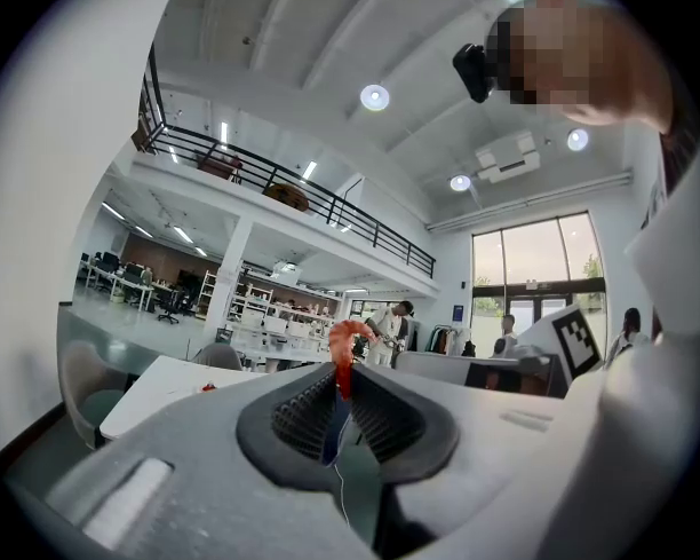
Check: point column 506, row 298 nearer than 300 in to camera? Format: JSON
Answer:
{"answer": true}
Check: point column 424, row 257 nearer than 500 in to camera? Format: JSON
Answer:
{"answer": true}
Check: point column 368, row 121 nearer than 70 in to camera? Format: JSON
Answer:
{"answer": false}
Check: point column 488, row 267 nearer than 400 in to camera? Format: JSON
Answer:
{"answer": true}
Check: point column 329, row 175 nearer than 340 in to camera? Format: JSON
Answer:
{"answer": true}
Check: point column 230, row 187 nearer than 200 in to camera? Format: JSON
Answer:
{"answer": true}
